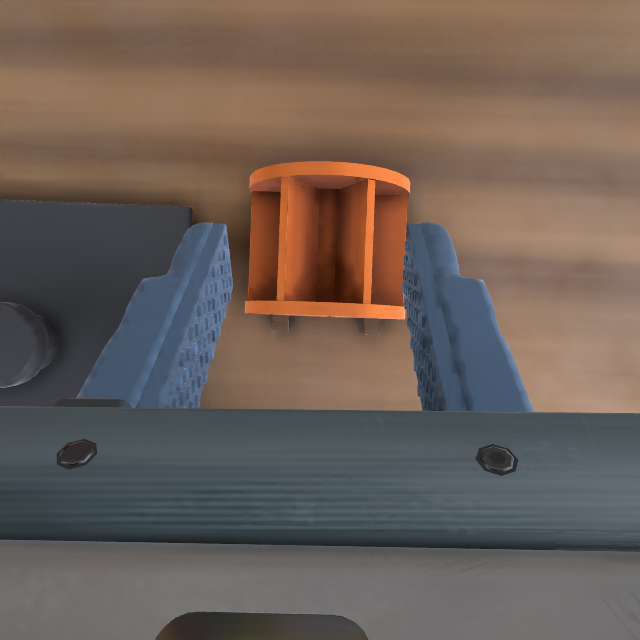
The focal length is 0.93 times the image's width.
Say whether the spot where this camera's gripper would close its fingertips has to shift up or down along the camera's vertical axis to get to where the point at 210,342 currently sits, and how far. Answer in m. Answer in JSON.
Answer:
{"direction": "down", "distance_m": 0.023}

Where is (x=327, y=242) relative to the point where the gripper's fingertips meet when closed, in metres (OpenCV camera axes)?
(0.003, -0.009, 0.039)

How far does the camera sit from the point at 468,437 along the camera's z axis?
0.07 metres

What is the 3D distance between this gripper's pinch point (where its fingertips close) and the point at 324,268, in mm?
39

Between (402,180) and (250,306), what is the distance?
0.212ft

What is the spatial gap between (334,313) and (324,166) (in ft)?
0.15

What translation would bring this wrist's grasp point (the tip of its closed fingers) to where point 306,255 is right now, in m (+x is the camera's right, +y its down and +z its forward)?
(-0.004, -0.004, 0.034)

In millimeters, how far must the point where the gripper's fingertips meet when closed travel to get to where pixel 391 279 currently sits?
53

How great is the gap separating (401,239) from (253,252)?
0.05 meters

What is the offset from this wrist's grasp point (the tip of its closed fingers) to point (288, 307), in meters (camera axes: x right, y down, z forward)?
(-0.009, 0.014, 0.023)

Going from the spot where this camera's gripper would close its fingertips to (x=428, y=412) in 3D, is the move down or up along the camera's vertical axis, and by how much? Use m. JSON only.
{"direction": "down", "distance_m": 0.029}

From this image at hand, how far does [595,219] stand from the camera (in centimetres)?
23.6

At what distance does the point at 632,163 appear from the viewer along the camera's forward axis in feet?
0.77

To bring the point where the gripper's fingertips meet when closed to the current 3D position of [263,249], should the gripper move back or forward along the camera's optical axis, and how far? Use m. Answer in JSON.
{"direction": "forward", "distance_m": 0.047}

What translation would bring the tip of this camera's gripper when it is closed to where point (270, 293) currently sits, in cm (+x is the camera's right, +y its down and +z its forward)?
(-1.7, 0.8, 4.7)

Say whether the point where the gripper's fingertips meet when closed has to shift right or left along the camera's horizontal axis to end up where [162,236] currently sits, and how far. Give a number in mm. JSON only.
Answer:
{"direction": "left", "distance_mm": 60}

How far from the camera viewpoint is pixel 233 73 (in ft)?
0.79

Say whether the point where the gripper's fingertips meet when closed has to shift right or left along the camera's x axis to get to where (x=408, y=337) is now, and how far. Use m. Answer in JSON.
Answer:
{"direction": "right", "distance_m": 0.036}

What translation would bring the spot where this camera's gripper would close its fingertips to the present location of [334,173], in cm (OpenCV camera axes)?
(0.5, -2.7, 2.0)

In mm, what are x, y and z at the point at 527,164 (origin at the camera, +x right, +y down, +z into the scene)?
(82, -61, 237)
